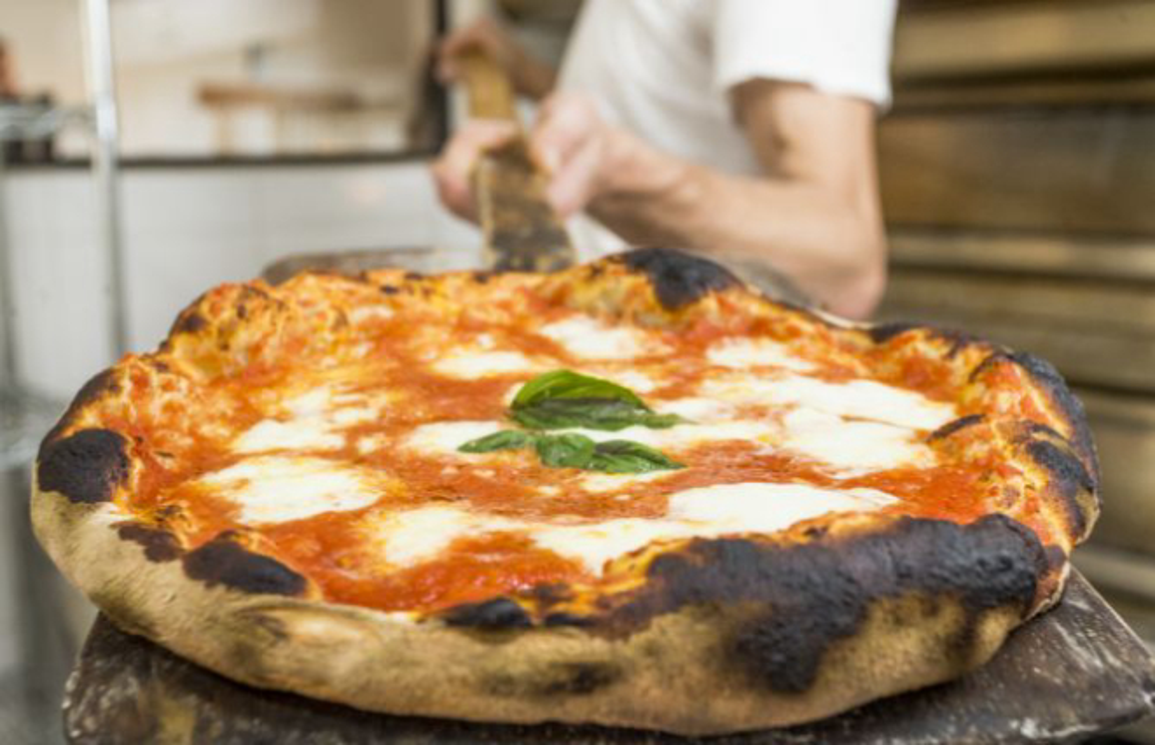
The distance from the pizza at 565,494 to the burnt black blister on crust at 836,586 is 11 cm.
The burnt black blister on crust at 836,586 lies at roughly 47 cm from the camera.
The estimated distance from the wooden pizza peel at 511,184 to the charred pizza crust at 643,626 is 55 cm.
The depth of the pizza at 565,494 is 55 cm.
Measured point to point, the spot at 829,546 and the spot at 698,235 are 68 cm apart.
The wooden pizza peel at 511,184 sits 98 cm from the camera.
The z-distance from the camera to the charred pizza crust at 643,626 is 46 cm.
